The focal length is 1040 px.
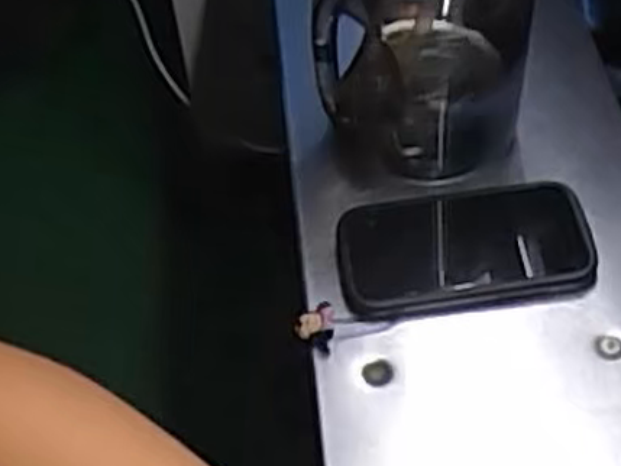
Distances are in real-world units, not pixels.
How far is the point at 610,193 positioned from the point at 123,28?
105.3cm

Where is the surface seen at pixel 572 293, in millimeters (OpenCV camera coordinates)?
(161, 37, 633)

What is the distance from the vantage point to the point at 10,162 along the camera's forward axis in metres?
1.86

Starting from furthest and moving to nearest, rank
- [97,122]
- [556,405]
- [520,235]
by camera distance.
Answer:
[97,122]
[520,235]
[556,405]

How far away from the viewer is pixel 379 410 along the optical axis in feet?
1.94

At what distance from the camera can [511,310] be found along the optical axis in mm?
631

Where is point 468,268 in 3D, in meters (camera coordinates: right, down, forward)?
(0.099, 0.022, 0.648)

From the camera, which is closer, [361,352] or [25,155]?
[361,352]

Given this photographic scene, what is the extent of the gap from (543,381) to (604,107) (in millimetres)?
269

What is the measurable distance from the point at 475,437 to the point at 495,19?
0.28 m

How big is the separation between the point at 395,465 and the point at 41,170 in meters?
1.39

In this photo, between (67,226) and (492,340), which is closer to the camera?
(492,340)

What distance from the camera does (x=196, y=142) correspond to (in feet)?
5.47

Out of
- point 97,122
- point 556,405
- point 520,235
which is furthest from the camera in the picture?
point 97,122

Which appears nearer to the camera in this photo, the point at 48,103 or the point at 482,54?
the point at 482,54

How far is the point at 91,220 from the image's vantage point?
1.87 metres

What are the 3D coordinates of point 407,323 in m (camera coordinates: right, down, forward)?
(0.058, 0.054, 0.625)

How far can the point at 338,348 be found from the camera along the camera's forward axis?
24.60 inches

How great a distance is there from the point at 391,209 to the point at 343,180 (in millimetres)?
42

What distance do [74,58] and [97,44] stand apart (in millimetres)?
70

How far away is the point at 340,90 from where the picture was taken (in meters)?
0.70

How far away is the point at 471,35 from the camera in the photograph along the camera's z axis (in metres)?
0.70

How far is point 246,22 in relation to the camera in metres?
1.36
